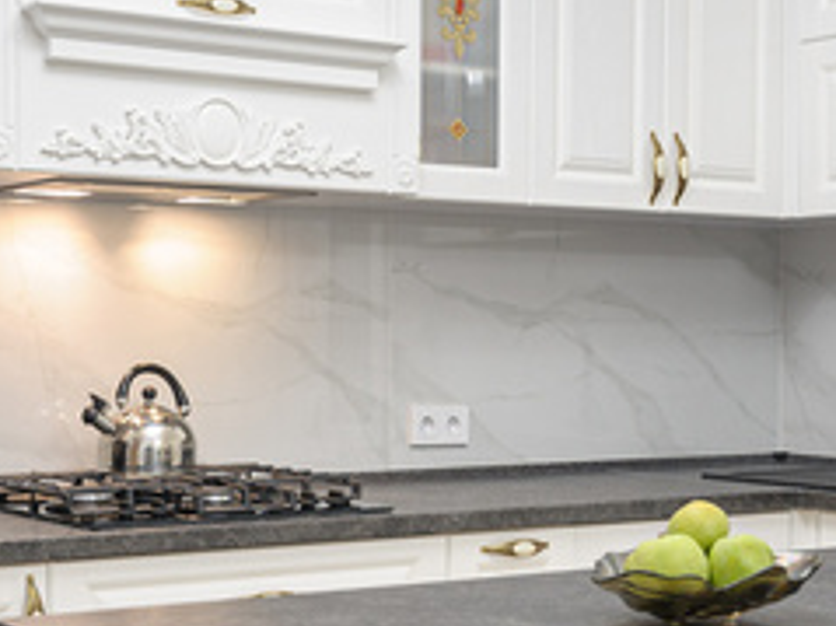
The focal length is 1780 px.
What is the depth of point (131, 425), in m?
3.549
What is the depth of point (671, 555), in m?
1.925
